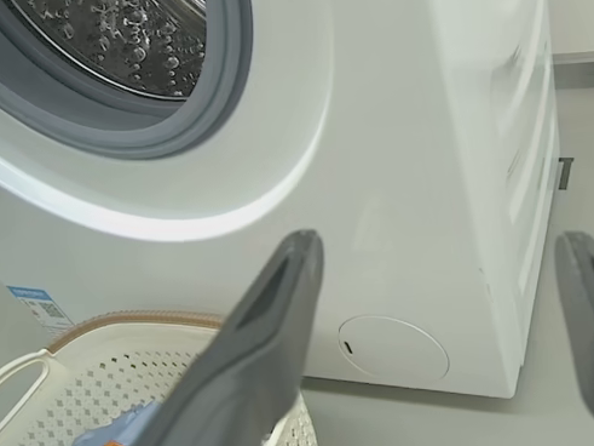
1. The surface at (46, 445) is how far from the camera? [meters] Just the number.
0.623
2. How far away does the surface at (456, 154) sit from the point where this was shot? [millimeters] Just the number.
383
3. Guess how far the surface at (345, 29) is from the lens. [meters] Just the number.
0.365
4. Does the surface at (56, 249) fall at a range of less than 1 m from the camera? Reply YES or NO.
YES.
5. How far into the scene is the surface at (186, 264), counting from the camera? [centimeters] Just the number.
58.1
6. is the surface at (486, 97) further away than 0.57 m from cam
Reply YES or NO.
NO.
